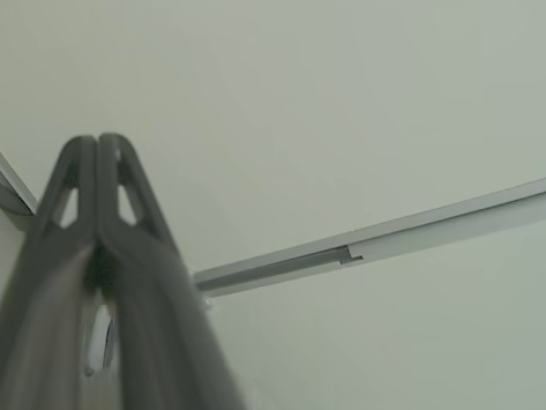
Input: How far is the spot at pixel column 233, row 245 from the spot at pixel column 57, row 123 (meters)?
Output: The distance is about 0.350 meters.
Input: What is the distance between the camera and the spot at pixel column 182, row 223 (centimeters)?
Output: Approximately 90.4 centimeters.
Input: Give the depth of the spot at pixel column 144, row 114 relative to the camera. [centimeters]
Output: The spot at pixel column 144, row 114 sits about 76.3 centimeters away.
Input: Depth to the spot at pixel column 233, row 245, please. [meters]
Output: 0.944 meters from the camera.
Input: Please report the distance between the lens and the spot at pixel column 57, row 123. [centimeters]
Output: Roughly 75.3 centimeters.
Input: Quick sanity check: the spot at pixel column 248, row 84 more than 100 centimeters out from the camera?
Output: Nope.
